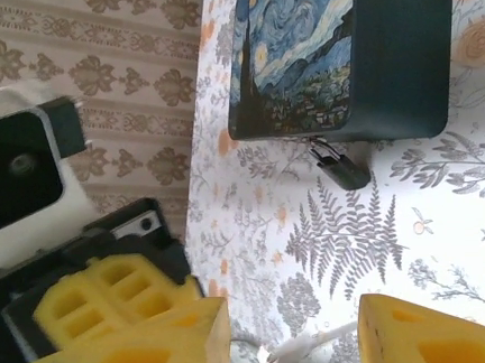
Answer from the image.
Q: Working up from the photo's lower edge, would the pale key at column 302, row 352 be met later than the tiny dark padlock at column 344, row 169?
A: no
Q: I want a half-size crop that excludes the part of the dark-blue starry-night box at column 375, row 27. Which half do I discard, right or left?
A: right
